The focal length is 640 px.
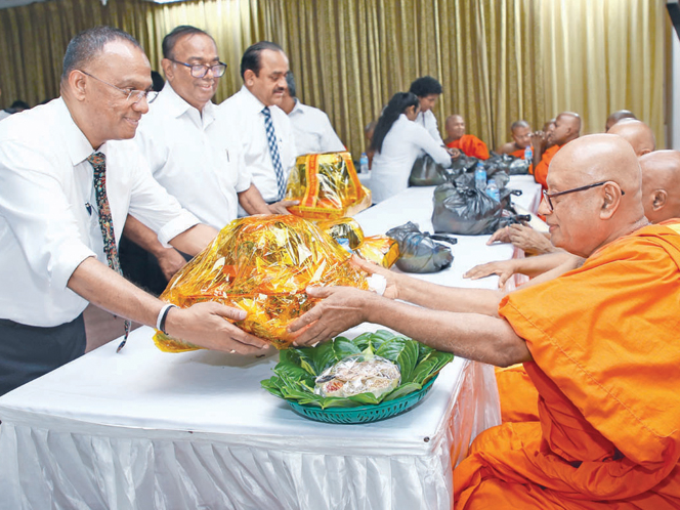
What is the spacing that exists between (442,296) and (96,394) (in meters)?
0.85

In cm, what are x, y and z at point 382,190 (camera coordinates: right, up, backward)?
(33, 49, -493)

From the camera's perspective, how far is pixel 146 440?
1204 millimetres

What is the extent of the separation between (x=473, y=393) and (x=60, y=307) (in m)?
1.01

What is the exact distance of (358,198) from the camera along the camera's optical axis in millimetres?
2563

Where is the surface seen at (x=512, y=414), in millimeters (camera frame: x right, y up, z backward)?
(470, -434, -1758)

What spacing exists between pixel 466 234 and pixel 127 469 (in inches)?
72.4

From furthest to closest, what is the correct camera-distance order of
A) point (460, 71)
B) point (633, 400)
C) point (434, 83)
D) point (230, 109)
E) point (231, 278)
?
point (460, 71), point (434, 83), point (230, 109), point (231, 278), point (633, 400)

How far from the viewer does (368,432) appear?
3.50ft

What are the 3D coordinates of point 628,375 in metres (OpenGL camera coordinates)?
(0.47, -0.20, -1.06)

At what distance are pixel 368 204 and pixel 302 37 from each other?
6682mm

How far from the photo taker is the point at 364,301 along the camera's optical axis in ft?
4.02

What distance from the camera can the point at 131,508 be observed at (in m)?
1.24

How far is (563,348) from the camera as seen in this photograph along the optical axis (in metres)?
1.07

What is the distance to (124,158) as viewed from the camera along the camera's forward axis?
1734mm

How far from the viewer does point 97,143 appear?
1558 millimetres

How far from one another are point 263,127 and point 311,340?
7.55 ft

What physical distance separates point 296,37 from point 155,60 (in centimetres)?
225

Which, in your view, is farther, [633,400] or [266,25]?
[266,25]

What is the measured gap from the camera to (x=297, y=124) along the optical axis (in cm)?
483

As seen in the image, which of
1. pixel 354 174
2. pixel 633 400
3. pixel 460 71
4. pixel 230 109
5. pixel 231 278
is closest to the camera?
pixel 633 400

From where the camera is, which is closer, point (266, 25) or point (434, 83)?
point (434, 83)

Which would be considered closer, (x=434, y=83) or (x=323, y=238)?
(x=323, y=238)
